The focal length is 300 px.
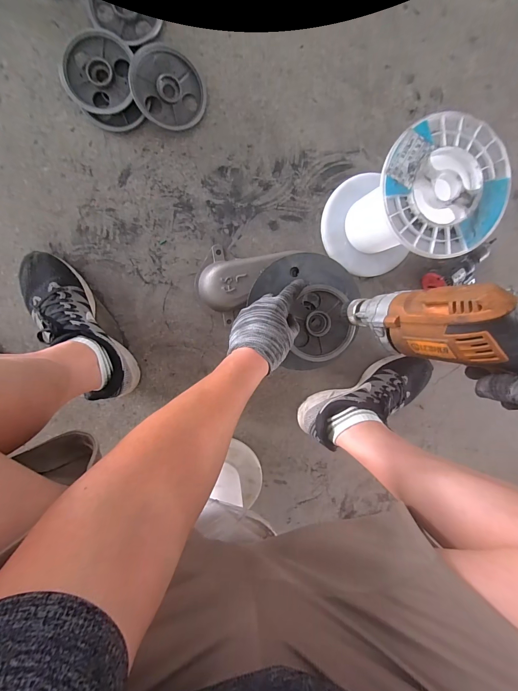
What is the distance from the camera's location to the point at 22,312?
0.577m

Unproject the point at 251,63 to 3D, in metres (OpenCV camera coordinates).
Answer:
(-0.013, -0.509, 0.543)

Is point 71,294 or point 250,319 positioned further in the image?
point 71,294

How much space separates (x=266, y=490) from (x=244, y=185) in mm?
642

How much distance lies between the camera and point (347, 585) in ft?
1.007

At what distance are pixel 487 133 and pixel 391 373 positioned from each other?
0.391 m

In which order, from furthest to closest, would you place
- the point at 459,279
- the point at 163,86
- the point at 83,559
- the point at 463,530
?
the point at 459,279, the point at 163,86, the point at 463,530, the point at 83,559

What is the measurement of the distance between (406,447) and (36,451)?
1.596 ft

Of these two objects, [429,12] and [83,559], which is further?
[429,12]

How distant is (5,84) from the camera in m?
0.515

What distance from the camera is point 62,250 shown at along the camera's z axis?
22.02 inches

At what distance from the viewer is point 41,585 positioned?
0.153 m

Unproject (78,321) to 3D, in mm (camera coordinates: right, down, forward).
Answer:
(-300, -39, 499)

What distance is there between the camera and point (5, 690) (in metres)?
0.119

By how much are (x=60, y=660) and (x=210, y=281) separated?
1.624 ft

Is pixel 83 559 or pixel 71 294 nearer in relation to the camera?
pixel 83 559

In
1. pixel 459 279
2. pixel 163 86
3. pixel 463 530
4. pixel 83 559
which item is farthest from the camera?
pixel 459 279

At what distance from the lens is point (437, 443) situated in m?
0.699

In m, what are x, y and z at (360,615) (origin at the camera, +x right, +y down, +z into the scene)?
(0.097, 0.259, 0.287)

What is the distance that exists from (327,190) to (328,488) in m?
0.643

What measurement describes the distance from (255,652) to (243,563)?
0.271ft

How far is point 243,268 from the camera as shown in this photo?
0.546 m

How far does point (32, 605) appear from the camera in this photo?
0.144 metres
